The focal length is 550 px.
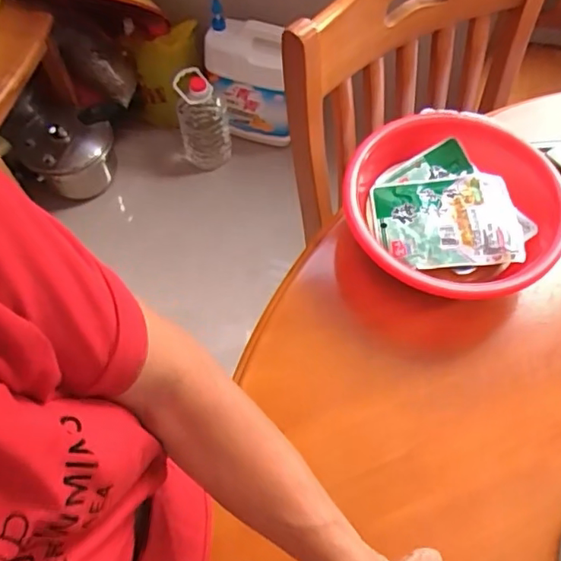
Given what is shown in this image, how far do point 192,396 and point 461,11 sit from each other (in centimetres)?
64.9

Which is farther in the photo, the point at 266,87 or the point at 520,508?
the point at 266,87

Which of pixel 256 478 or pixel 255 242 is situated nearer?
pixel 256 478

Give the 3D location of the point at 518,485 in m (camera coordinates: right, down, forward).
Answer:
(0.218, 0.188, 0.500)

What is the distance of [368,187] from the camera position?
62.8 centimetres

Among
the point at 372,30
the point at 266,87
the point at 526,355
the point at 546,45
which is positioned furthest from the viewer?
the point at 266,87

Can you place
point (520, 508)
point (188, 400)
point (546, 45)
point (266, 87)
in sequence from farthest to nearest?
point (266, 87) > point (546, 45) > point (520, 508) > point (188, 400)

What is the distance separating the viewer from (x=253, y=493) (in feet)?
1.10

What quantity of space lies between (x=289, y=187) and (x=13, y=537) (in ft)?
4.48

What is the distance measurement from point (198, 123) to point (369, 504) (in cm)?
122.9

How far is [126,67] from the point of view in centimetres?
153.0

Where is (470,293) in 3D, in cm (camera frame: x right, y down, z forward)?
(18.0, 1.3, 51.9)

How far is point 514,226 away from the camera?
585mm

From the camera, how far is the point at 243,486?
1.102ft

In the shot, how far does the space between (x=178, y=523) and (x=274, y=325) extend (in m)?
0.23

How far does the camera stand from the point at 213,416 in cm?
33.0

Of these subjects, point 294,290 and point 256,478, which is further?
point 294,290

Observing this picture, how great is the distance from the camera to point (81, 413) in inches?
11.57

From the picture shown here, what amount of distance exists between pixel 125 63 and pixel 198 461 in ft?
4.75

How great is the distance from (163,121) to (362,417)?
1.37 m

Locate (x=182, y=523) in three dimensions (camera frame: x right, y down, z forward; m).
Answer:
(-0.073, 0.181, 0.413)

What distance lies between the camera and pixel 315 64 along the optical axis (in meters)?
0.63

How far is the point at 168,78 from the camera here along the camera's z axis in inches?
59.79
